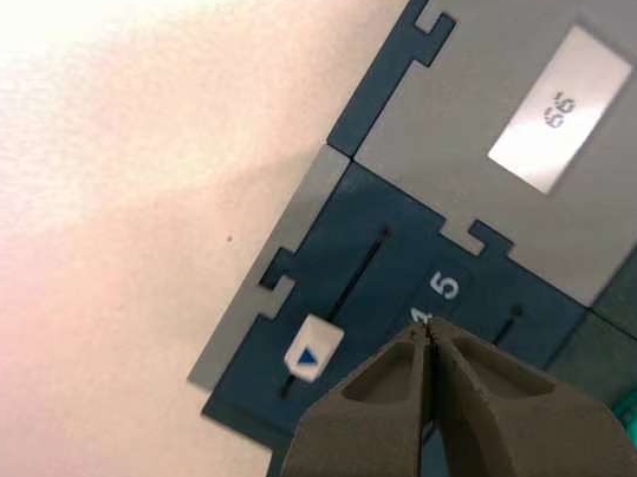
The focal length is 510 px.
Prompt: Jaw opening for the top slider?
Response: 0.014 m

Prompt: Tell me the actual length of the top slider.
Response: 0.022 m

